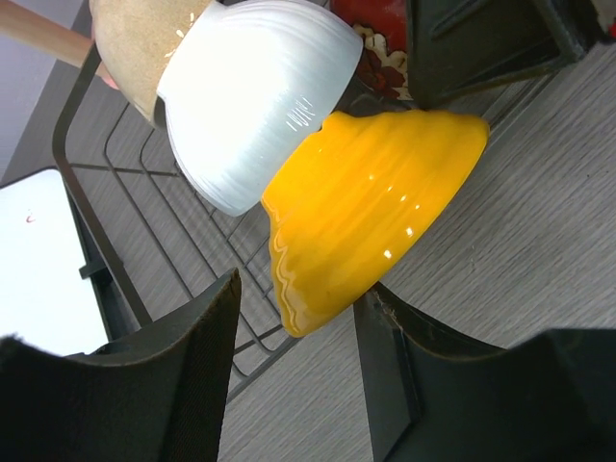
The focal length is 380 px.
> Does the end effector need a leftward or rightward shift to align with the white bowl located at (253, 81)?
left
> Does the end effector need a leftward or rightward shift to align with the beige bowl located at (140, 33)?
left
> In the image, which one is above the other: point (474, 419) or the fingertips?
the fingertips
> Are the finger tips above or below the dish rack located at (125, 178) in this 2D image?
below
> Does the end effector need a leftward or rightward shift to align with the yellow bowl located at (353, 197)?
right
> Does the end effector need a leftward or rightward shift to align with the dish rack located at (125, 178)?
left
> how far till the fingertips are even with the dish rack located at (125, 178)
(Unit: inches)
9.5 inches
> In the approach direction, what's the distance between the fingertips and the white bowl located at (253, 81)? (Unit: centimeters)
6.2 centimeters
